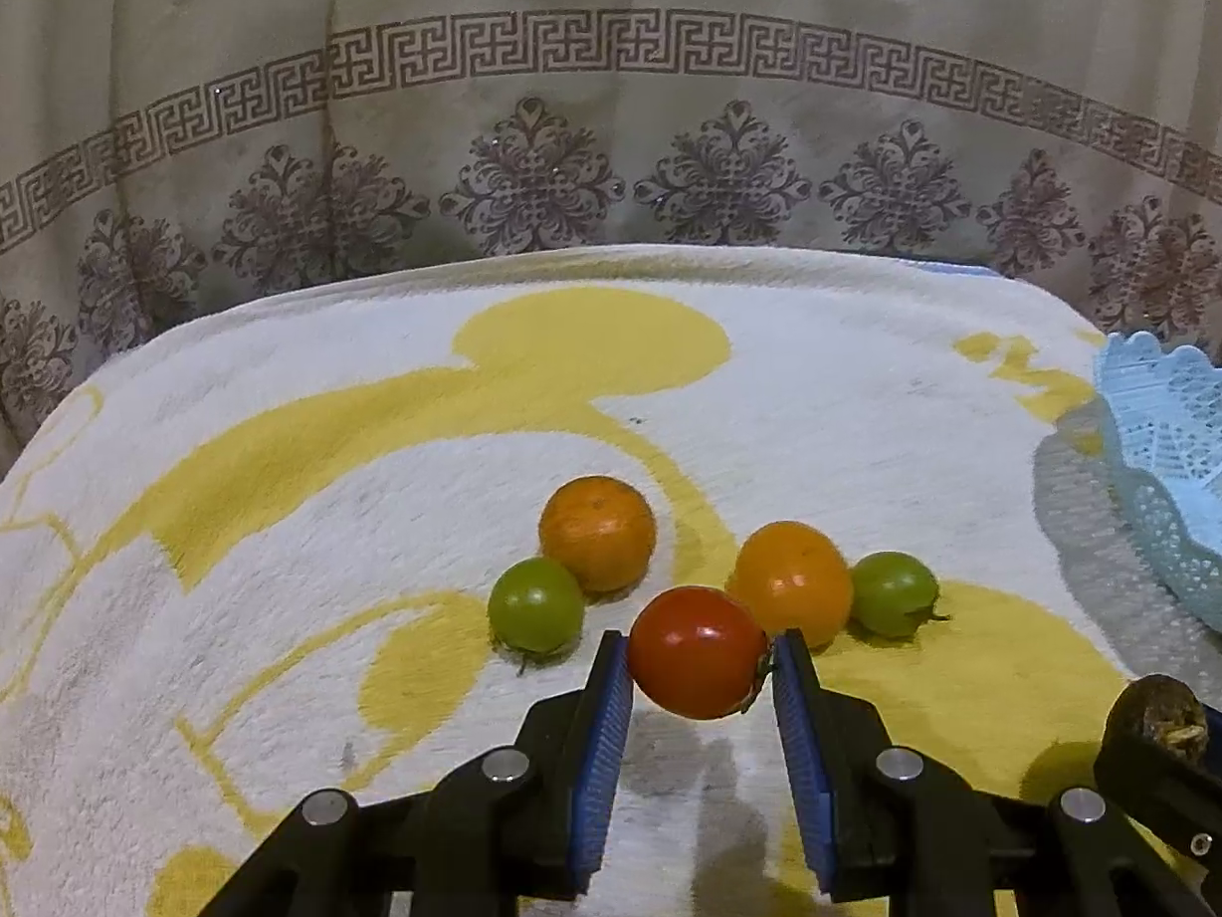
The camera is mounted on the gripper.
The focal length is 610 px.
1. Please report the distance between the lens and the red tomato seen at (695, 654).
11.3 cm
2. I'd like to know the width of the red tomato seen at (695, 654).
2.7 cm
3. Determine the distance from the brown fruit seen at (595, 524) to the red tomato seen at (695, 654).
8.5 cm
